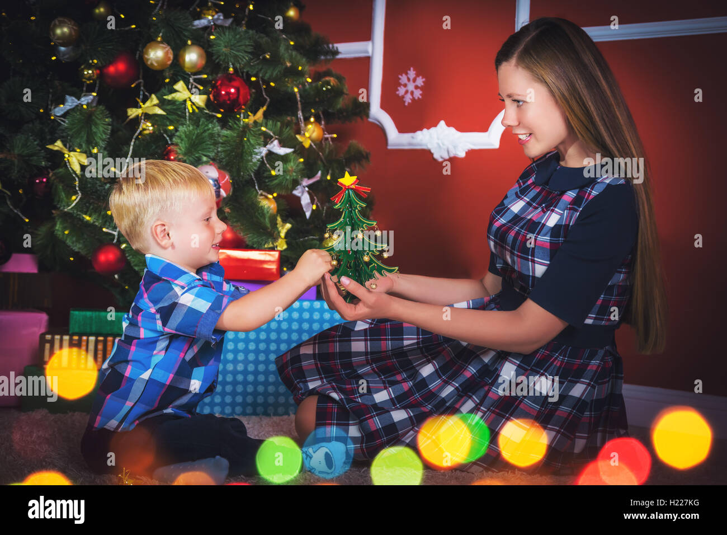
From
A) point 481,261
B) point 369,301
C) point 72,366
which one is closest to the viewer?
point 369,301

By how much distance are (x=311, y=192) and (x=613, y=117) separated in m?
1.18

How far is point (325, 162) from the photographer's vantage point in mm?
2166

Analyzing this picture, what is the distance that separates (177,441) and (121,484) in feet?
0.41

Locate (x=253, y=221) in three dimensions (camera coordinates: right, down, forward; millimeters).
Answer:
(-357, -147, 1863)

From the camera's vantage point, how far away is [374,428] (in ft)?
3.92

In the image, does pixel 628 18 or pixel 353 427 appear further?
pixel 628 18

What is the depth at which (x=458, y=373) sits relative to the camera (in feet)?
4.10

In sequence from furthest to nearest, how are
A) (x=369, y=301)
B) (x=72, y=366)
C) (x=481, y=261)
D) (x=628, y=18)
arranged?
(x=481, y=261) → (x=628, y=18) → (x=72, y=366) → (x=369, y=301)

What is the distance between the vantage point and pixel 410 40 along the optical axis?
2.52m

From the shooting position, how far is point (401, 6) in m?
2.53

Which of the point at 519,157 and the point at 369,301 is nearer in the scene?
the point at 369,301

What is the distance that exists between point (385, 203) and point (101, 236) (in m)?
1.22

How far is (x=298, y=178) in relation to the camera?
1946mm

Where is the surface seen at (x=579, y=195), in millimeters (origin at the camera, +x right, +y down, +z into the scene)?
(443, -149, 1187)

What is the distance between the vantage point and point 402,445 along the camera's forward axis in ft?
3.93

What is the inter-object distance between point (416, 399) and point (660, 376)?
1281 millimetres

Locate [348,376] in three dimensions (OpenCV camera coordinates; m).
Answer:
(-0.03, 0.25, 1.29)

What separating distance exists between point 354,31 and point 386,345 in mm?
1829

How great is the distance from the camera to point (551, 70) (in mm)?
1175

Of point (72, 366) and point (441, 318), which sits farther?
point (72, 366)

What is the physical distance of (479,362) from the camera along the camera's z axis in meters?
1.25

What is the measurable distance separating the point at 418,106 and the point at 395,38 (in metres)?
0.33
